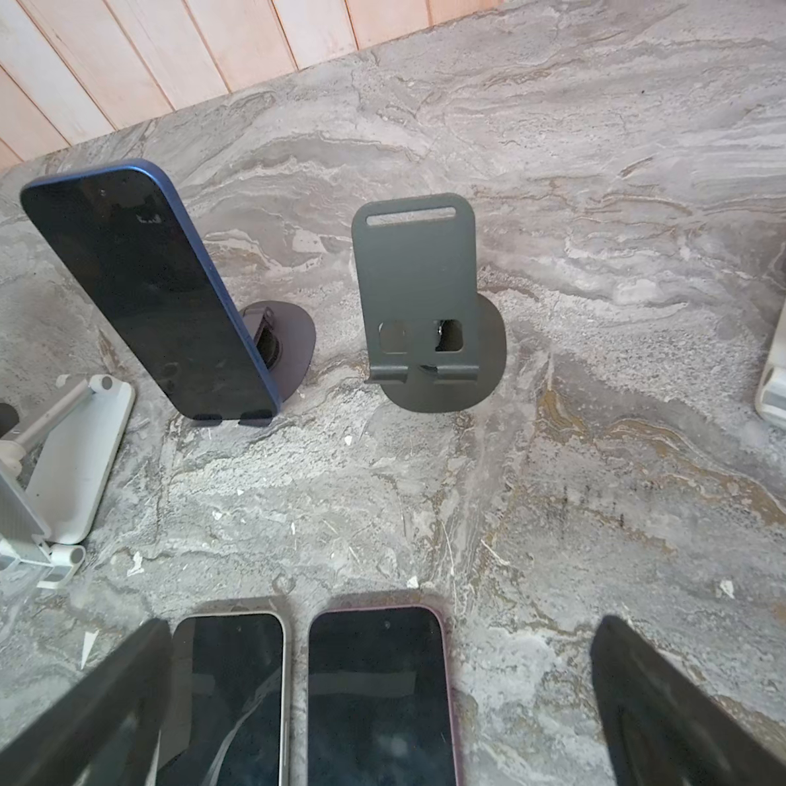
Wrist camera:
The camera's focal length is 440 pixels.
If a wipe transition reveals the image starting from the right edge, is the gripper revealed after or before the blue phone? -> Before
Does a leftward nudge carry the blue phone away from the centre or toward the centre of the image? -> Away from the centre
